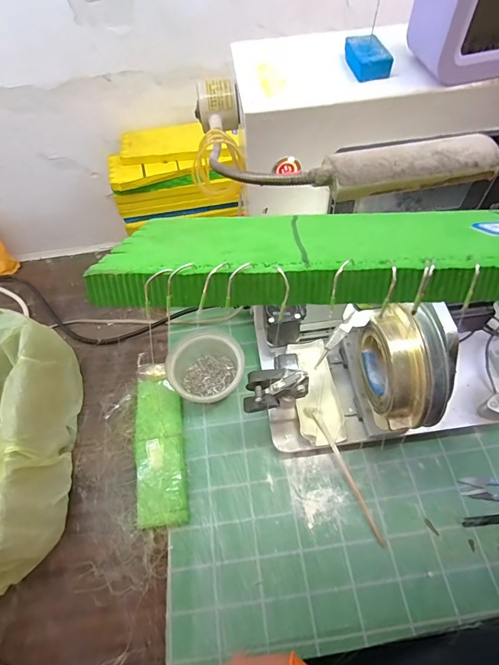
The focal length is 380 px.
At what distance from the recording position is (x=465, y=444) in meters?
0.460

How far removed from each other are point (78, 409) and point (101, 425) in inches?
1.58

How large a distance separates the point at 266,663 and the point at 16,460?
0.999ft

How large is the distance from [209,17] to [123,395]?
1.542 feet

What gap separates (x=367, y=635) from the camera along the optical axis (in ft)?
1.226

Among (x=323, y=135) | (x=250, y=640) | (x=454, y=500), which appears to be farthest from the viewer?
(x=454, y=500)

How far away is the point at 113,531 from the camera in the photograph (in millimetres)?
433

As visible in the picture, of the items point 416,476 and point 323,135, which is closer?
point 323,135

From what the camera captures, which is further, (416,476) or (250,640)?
(416,476)

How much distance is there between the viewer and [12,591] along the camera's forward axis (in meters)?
0.410

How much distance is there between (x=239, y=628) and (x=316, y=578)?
0.302 feet

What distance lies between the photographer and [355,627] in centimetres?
37.7

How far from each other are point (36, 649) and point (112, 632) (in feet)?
0.254

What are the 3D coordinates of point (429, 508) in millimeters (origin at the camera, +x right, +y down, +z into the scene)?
(203, 199, 427)

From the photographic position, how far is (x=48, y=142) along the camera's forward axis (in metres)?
0.518

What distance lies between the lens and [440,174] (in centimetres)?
19.6

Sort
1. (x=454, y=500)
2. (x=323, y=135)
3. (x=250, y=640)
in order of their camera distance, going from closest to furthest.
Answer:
(x=323, y=135) < (x=250, y=640) < (x=454, y=500)

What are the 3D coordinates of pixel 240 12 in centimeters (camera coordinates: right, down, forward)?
(-1.0, -36.6, 43.1)

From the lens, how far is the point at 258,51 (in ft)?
0.936

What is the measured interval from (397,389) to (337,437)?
14.9 centimetres

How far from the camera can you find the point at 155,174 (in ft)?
1.584

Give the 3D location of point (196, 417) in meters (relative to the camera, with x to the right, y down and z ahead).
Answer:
(-0.069, 0.112, 0.494)

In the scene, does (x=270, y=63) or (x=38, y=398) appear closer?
(x=270, y=63)
